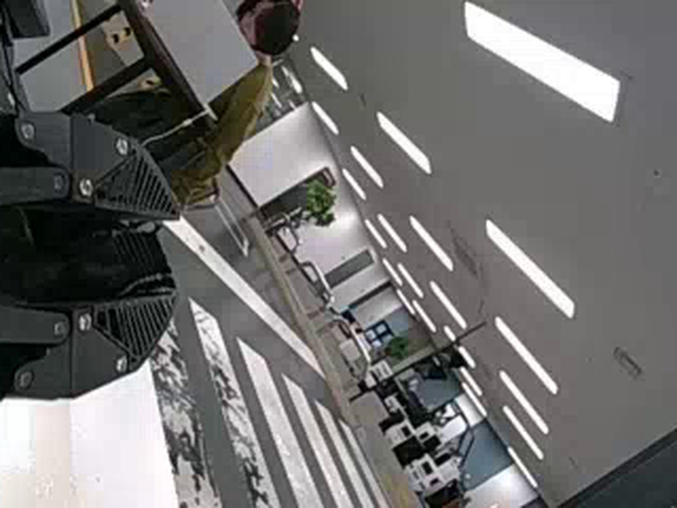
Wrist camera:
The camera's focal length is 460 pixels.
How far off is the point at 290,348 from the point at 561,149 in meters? About 3.92 m.
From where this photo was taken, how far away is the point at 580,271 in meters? Depth: 3.76 m.
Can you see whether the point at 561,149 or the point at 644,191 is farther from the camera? The more distant is the point at 561,149.
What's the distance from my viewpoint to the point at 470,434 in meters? The point at 470,434 sits about 9.80 m away.
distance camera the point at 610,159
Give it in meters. Roughly 2.72 m.
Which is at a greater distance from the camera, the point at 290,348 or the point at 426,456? The point at 426,456, by depth.
